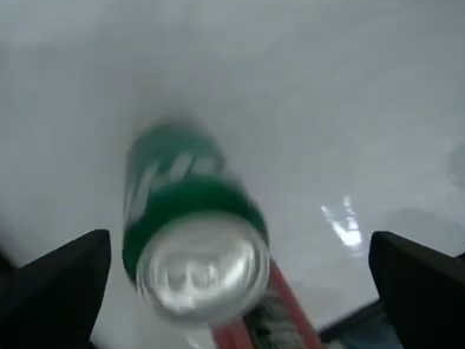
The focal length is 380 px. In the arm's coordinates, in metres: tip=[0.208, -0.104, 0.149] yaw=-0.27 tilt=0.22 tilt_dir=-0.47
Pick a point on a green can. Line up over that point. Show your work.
Green can: pixel (191, 244)
Where the gripper would land: (157, 122)
Offset right in the image ≈ -0.003 m
Offset up in the image ≈ -0.020 m
Image right, in the arm's axes = (cos(yaw), sin(yaw)) = (cos(-0.27), sin(-0.27)) = (0.964, -0.267)
Image up, in the arm's axes = (-sin(yaw), cos(yaw)) = (0.267, 0.964)
Move = offset right · image right + offset up · image up = -0.003 · (0.964, -0.267) + (-0.020) · (0.267, 0.964) = (-0.008, -0.018) m
New position = tip + move = (0.208, -0.104) + (-0.008, -0.018) = (0.200, -0.122) m
Length of the move = √((-0.008)² + (-0.018)²) = 0.01970 m
Lined up before moving (within 0.02 m)? 0.01970 < 0.02, so yes
